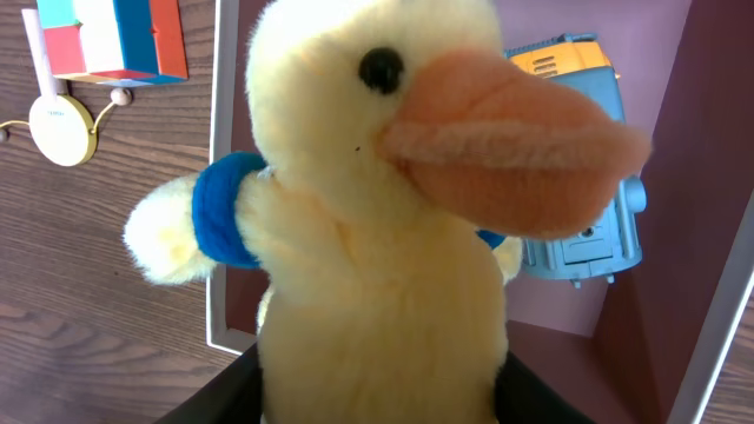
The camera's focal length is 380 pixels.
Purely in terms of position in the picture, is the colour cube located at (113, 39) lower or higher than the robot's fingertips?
higher
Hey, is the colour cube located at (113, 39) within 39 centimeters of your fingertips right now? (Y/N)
Y
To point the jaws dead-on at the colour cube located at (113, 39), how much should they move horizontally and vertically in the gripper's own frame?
13.8 centimeters to the left and 7.0 centimeters up
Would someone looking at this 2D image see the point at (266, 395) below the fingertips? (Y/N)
Y
